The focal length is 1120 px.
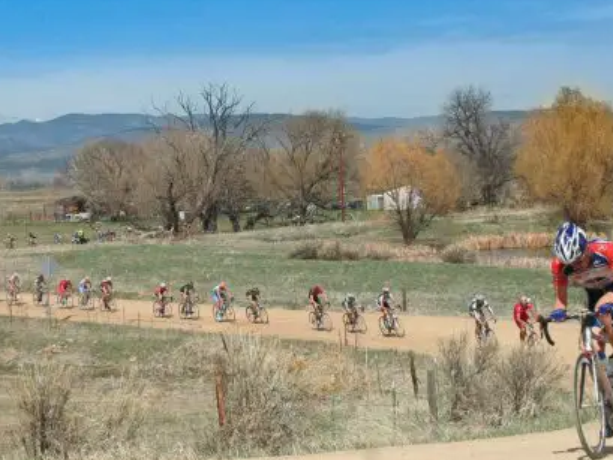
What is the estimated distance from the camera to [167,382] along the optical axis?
2680 cm

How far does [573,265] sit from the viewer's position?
989 cm

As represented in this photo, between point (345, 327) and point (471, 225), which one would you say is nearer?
point (345, 327)

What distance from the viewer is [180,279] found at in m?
50.0

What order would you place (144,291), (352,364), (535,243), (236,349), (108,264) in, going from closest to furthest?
(236,349), (352,364), (144,291), (108,264), (535,243)

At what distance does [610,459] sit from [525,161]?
65191 millimetres

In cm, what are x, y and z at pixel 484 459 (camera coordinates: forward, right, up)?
(1058, 168, -216)

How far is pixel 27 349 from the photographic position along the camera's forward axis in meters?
31.7

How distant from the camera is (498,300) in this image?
39.1 m

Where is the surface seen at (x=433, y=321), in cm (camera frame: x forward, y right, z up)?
(3374, 381, -275)

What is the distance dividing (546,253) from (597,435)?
51.6 m

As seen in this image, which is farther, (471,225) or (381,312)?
(471,225)

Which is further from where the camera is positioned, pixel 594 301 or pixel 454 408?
pixel 454 408

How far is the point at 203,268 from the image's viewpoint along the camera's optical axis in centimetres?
5461

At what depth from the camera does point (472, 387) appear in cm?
1670

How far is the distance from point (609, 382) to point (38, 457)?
6.28m

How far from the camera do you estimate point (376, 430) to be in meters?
15.2

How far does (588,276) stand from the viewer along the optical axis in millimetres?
10021

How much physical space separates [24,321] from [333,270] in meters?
19.4

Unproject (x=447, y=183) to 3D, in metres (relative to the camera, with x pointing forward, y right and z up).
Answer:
(78.09, 9.72, 3.20)

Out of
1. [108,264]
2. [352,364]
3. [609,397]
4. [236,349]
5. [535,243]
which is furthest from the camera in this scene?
[535,243]

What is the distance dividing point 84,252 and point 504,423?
173 ft

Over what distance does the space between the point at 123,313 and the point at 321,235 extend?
40.7 m
